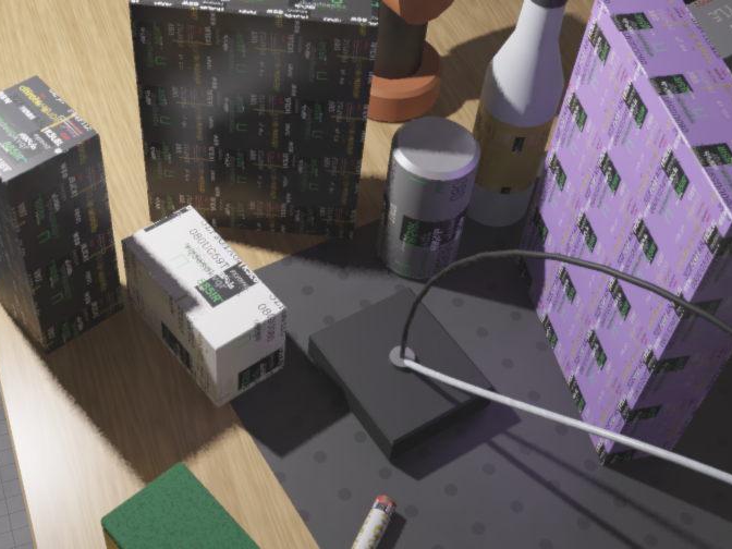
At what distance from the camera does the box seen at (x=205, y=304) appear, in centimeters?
74.1 centimetres.
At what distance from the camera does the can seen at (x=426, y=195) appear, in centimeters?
78.8 centimetres.
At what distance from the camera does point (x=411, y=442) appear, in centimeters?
75.9 centimetres.
